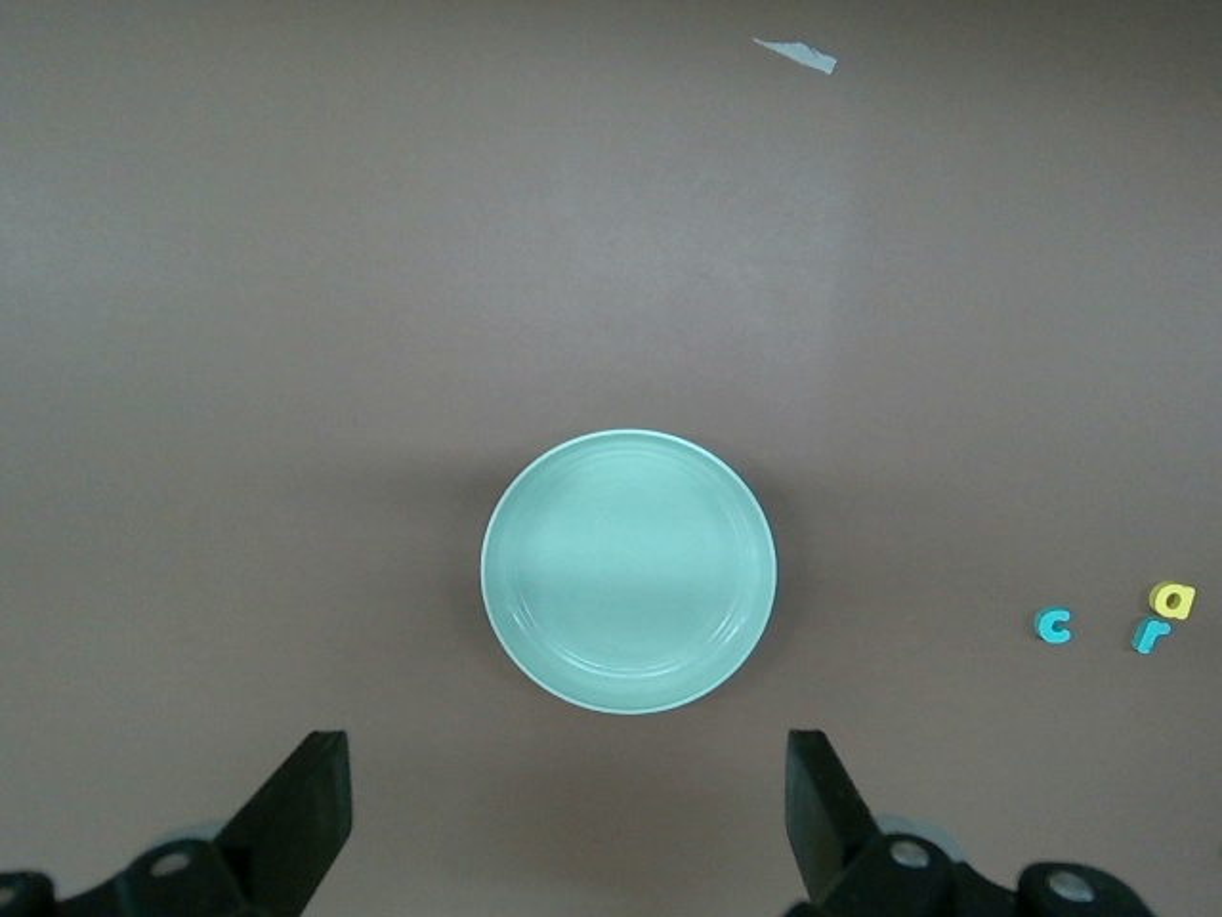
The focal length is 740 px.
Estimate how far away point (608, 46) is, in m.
0.47
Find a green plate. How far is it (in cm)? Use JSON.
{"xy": [631, 564], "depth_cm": 51.4}
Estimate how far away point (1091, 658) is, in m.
0.52
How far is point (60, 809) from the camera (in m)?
0.56
